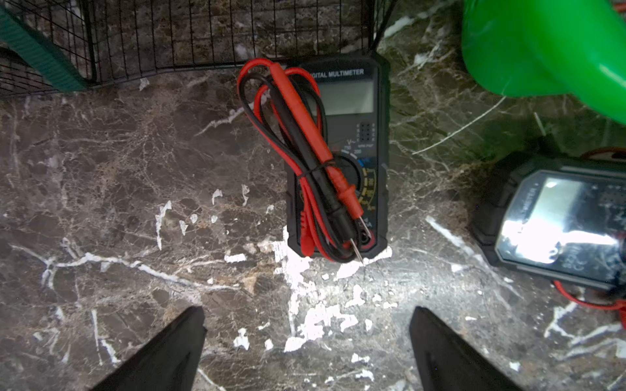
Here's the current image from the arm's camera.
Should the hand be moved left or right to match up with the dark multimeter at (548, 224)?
right

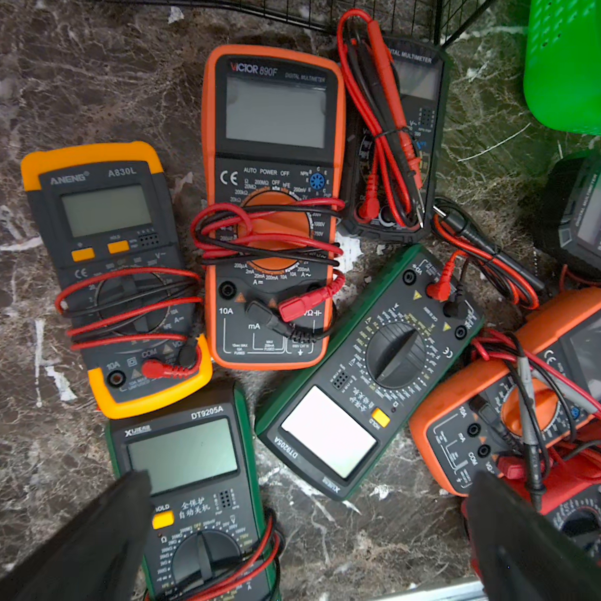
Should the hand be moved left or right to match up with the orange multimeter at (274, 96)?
left

